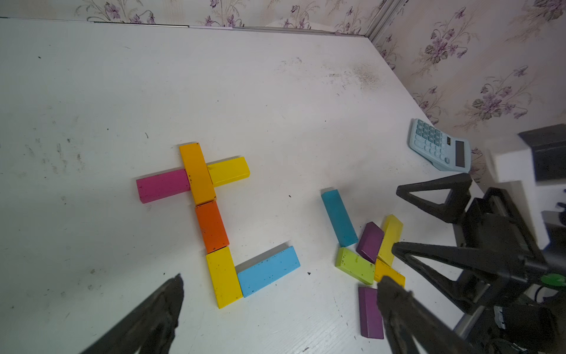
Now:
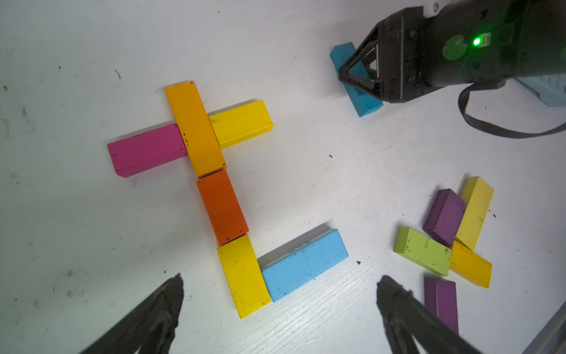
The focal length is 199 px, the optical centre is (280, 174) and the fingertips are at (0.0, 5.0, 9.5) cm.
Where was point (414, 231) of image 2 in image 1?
[348, 250]
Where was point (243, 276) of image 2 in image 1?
[223, 276]
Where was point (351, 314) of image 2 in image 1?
[303, 313]
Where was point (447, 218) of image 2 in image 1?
[371, 242]
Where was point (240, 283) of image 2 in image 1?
[220, 281]
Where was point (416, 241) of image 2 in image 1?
[349, 257]
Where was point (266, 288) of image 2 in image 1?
[239, 286]
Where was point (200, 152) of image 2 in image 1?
[200, 188]
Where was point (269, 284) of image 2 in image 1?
[242, 283]
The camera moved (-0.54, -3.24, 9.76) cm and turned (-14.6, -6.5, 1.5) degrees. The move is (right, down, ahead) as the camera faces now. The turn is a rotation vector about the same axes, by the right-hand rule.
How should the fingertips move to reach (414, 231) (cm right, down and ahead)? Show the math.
Match in image 1: (348, 250)
Lens distortion: small
With the camera's turn undone = (348, 250) rotated by (14.6, 6.5, -1.5) degrees = (371, 196)
Shift in x = 371 − 414 = -43 px
Pixels from centre = 371 − 280 = 91 px
Depth = (focal length × move right − pixels from centre × move ahead) / shift = (199 × (-0.54) − 91 × 9.76) / (-43) = (-107.46 − 888.16) / (-43) = -995.62 / (-43) = 23.2 cm
Right of the camera ≈ 15.8 cm
Down from the camera ≈ 6.2 cm
Offset = (right, down, depth) − fingertips = (15.8, 6.2, 23.2) − (0.0, 5.0, 9.5) = (15.8, 1.2, 13.7) cm
Would closing now pinch that exact spot? no
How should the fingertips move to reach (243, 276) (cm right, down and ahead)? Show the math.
Match in image 1: (223, 276)
Lens distortion: small
With the camera's turn undone = (223, 276) rotated by (14.6, 6.5, -1.5) degrees = (252, 218)
Shift in y = 218 − 276 = -58 px
Pixels from centre = 218 − 174 = 44 px
Depth = (focal length × move down − pixels from centre × move ahead) / shift = (199 × (-3.24) − 44 × 9.76) / (-58) = (-644.76 − 429.44) / (-58) = -1074.2 / (-58) = 18.5 cm
Right of the camera ≈ -3.4 cm
Down from the camera ≈ 8.8 cm
Offset = (right, down, depth) − fingertips = (-3.4, 8.8, 18.5) − (0.0, 5.0, 9.5) = (-3.4, 3.8, 9.0) cm
Would closing now pinch that exact spot? no
